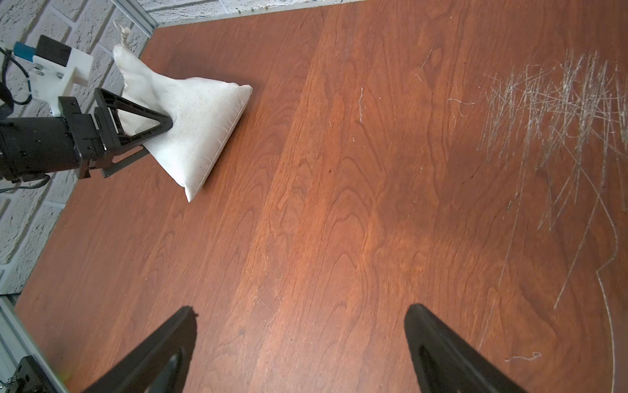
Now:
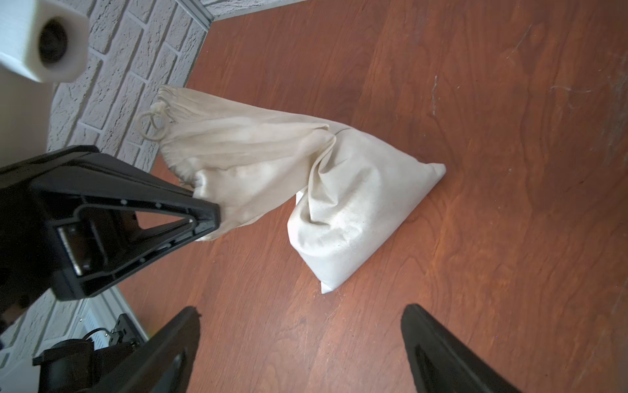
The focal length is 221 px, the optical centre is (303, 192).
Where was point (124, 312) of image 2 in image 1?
[28, 355]
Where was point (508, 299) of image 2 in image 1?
[424, 283]
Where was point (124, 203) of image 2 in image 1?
moved
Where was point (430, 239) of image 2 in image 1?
[360, 234]
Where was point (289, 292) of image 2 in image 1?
[228, 303]
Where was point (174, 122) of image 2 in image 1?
moved
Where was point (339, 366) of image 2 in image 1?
[278, 374]
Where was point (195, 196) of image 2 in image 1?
moved
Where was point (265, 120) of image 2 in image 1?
moved
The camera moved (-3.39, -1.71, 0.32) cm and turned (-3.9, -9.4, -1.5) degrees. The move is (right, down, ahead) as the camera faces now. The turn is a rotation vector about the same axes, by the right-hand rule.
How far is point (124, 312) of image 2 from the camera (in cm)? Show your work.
Match in image 1: (28, 355)
Lens distortion: small, but non-square pixels can throw off triangulation
Depth by eye ≈ 50.0 cm
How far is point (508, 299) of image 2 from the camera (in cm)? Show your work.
Match in image 1: (424, 283)
Lens distortion: small, but non-square pixels can throw off triangulation
Depth by eye ≈ 20.5 cm
